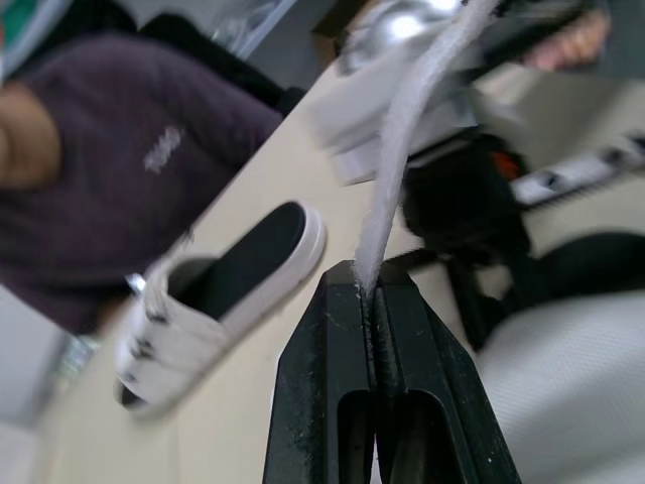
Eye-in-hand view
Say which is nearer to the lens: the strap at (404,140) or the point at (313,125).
The strap at (404,140) is nearer the lens.
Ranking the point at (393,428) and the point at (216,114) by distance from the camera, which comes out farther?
The point at (216,114) is further away.
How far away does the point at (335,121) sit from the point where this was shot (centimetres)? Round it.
The depth is 12 centimeters.
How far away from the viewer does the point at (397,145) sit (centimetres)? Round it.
Roughly 7 centimeters.
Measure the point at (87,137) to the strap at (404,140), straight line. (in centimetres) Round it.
About 65 centimeters, straight-line.
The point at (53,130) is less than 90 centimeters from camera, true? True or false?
True
